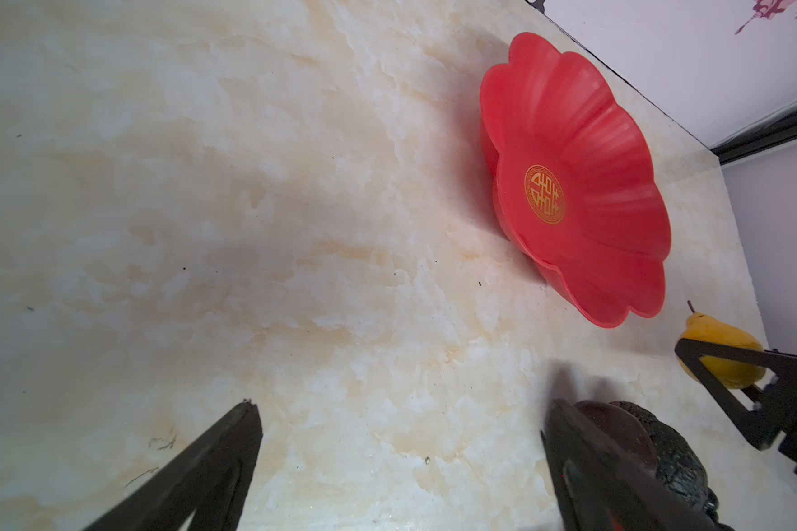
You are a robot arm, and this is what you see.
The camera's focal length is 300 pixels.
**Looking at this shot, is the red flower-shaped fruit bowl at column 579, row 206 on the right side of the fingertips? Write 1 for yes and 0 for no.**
1

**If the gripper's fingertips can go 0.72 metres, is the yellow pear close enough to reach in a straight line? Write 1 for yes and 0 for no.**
1

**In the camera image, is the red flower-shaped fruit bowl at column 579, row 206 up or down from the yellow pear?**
Up

